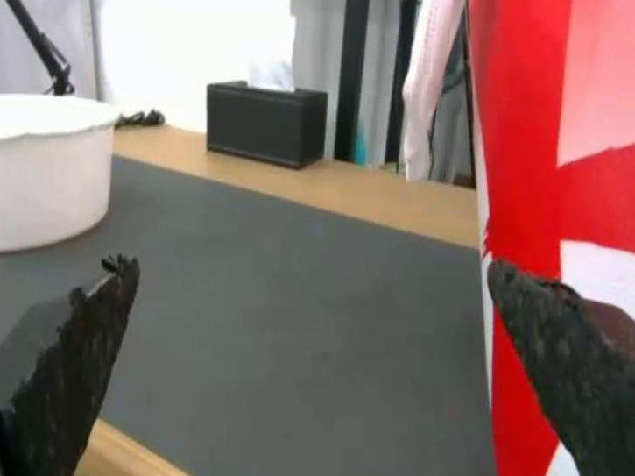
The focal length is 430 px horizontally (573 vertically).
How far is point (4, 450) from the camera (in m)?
0.072
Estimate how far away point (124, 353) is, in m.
0.325
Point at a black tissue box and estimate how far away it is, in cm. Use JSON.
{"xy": [266, 123], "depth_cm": 75.9}
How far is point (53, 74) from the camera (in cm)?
88.2
